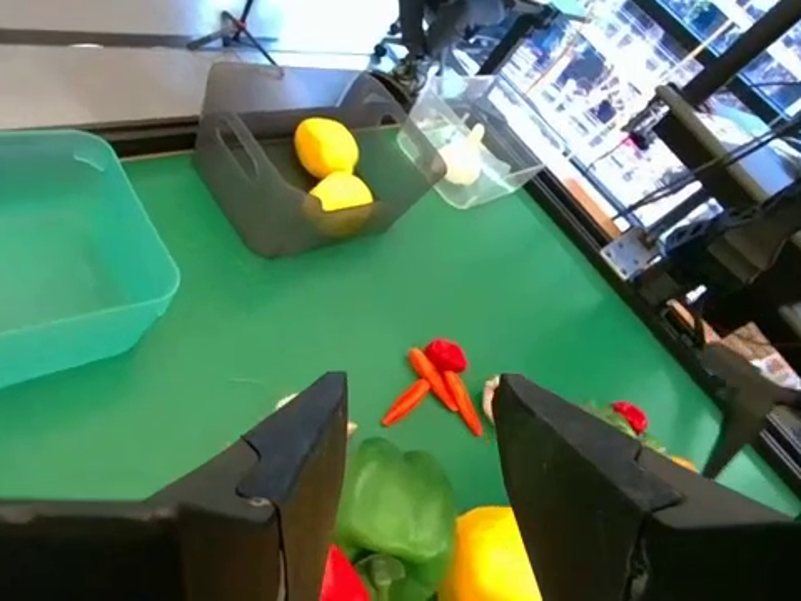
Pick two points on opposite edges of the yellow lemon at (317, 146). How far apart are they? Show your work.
Actual span ≈ 5.4 cm
Opposite edges: (297, 151), (354, 140)
Apparent span = √((354 - 297)² + (151 - 140)²) = 58 px
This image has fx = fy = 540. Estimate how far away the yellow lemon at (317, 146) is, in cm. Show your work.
Distance = focal length × actual span / apparent span = 540 × 5.4 / 58 = 50.3 cm
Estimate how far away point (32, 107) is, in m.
1.458
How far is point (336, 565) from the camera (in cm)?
24.7
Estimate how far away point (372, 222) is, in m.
0.487
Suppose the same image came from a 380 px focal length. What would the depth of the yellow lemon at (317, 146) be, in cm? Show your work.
Distance = focal length × actual span / apparent span = 380 × 5.4 / 58 = 35.4 cm
